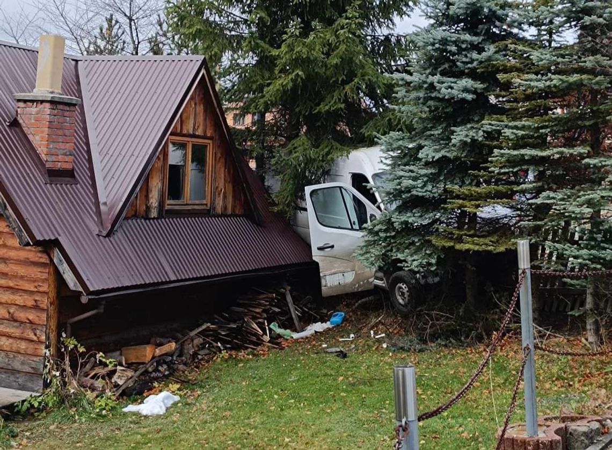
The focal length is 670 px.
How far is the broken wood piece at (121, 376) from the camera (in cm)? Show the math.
Opposite edges: (126, 367), (120, 385)
Actual size ≈ 27.3 cm
Size in pixels = √((126 - 120)² + (385 - 367)²) = 19 px
Depth = focal length · actual size / size in pixels = 670 · 27.3 / 19 = 962.7 cm
